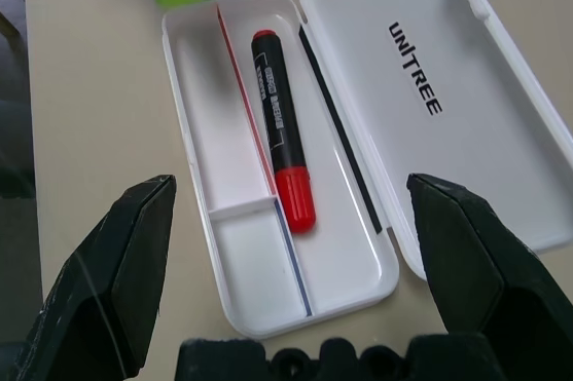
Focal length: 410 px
### Depth of the red marker at (289,165) from the viewer?
A: 15.2 inches
B: 8.4 inches
C: 4.6 inches
D: 2.5 inches
B

### How wide does the hand have to open to take the red marker at (289,165)?
A: 0.6 inches
B: 1.1 inches
A

